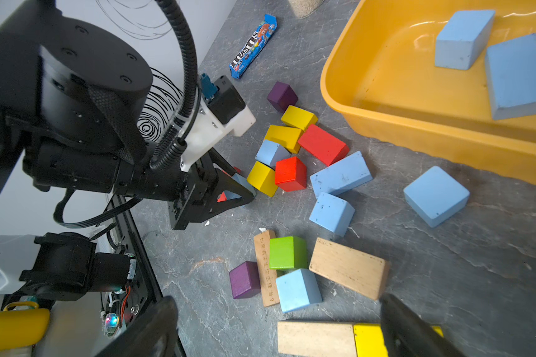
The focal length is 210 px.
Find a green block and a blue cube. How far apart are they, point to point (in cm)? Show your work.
Green block: at (287, 248), depth ~ 21.2 cm
Blue cube: at (299, 293), depth ~ 19.0 cm
Gap in the image plane ~ 3.4 cm
Depth gap = 21.2 - 19.0 = 2.2 cm
Distance = sqrt(gap in the image plane**2 + depth gap**2) = sqrt(3.4**2 + 2.2**2) = 4.0 cm
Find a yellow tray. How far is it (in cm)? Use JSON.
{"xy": [407, 103], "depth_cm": 21.8}
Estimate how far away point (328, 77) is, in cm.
21.3
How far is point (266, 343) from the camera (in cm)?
22.3
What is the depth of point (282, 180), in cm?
24.6
